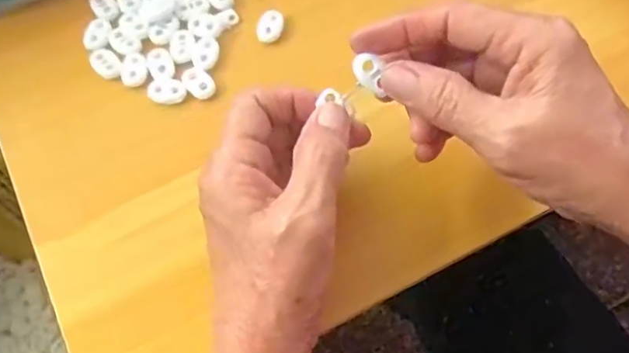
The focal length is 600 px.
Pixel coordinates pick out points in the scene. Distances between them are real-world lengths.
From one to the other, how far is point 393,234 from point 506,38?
122 mm

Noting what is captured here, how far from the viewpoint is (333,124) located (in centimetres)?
27.0

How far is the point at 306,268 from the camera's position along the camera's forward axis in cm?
24.3

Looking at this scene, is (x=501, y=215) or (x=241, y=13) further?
(x=241, y=13)

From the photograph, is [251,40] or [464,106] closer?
[464,106]

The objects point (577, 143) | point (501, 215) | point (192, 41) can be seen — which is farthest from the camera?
point (192, 41)

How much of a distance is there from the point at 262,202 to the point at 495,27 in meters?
0.12

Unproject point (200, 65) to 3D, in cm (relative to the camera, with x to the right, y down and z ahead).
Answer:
(-6.9, -6.7, 36.0)

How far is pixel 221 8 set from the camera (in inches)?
14.99

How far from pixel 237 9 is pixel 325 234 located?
0.642 ft

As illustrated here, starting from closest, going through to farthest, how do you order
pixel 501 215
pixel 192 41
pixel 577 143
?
pixel 577 143
pixel 501 215
pixel 192 41

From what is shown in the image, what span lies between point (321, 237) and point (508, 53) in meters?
0.11

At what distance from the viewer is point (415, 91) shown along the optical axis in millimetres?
264

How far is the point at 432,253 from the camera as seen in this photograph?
1.025 ft

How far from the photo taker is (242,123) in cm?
26.8

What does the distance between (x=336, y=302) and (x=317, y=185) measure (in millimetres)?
85

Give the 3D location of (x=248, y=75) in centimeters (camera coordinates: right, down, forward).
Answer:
(-4.0, -6.1, 36.2)

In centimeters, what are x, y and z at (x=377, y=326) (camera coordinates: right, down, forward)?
(8.4, 20.3, 80.8)

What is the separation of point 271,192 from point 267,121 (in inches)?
1.43

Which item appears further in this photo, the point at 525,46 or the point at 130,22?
the point at 130,22

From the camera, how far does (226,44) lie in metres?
0.37

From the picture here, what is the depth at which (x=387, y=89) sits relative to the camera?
272mm

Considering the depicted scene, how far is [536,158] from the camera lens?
237 mm
